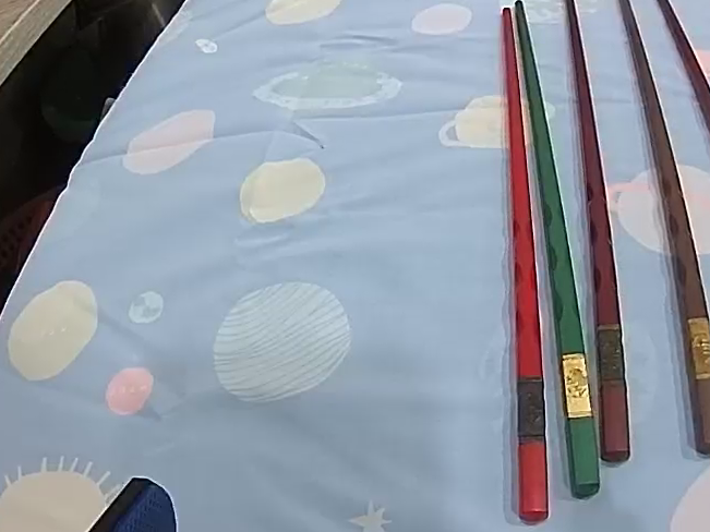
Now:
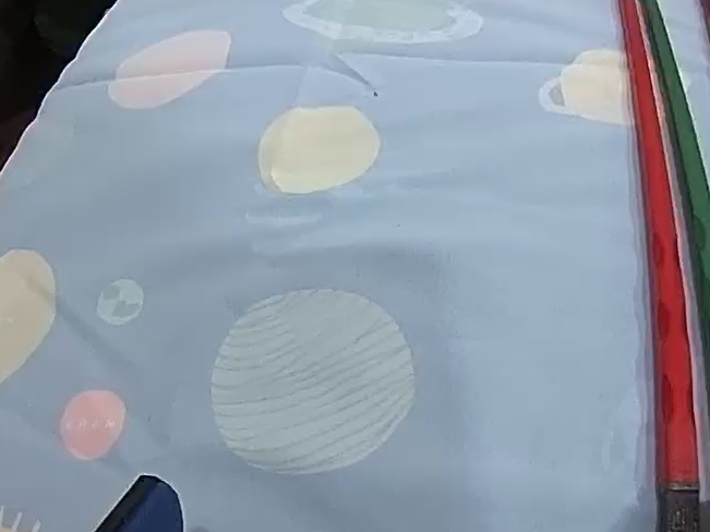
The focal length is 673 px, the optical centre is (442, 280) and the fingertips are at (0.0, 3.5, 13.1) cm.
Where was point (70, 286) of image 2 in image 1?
[108, 300]
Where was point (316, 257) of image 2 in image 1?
[283, 263]
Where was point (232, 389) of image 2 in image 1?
[228, 355]
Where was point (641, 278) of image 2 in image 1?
[508, 251]
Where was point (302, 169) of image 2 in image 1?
[271, 204]
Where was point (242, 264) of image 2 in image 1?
[232, 273]
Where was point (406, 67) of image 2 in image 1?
[345, 125]
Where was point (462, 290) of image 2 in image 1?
[384, 273]
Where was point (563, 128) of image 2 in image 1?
[456, 156]
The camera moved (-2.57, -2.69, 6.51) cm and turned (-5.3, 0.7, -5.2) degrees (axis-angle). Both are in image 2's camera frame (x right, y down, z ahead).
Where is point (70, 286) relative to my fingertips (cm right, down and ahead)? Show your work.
Same point in image 1: (108, 300)
Lens distortion: significant, but it mostly cancels in the depth
Corrected for the turn = (108, 300) rotated by (5.3, -0.7, 5.2) degrees = (99, 207)
Shift in y = 207 − 286 = -79 px
Pixels from centre = 207 − 280 = -73 px
Depth = (focal length × move down − pixels from centre × move ahead) ÷ shift = (673 × (-2.69) − (-73) × 6.51) ÷ (-79) = (-1810.37 − (-475.23)) ÷ (-79) = -1335.14 ÷ (-79) = 16.9 cm
Right of the camera ≈ -10.5 cm
Down from the camera ≈ 0.2 cm
From the fingertips = (right, down, depth) − fingertips = (-10.5, 0.2, 16.9) − (0.0, 3.5, 13.1) = (-10.5, -3.3, 3.8) cm
Would closing now pinch that exact spot? no
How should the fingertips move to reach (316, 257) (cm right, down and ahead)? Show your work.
Same point in image 1: (283, 263)
Lens distortion: small
Corrected for the turn = (283, 263) rotated by (5.3, -0.7, 5.2) degrees = (278, 185)
Shift in y = 185 − 257 = -72 px
Pixels from centre = 185 − 280 = -95 px
Depth = (focal length × move down − pixels from centre × move ahead) ÷ shift = (673 × (-2.69) − (-95) × 6.51) ÷ (-72) = (-1810.37 − (-618.45)) ÷ (-72) = -1191.92 ÷ (-72) = 16.6 cm
Right of the camera = (x − centre x) × depth ÷ focal length = (316 − 442) × 16.6 ÷ 673 = -3.1 cm
Down from the camera = (y − centre y) × depth ÷ focal length = (257 − 280) × 16.6 ÷ 673 = -0.6 cm
From the fingertips = (right, down, depth) − fingertips = (-3.1, -0.6, 16.6) − (0.0, 3.5, 13.1) = (-3.1, -4.1, 3.5) cm
Would closing now pinch that exact spot? no
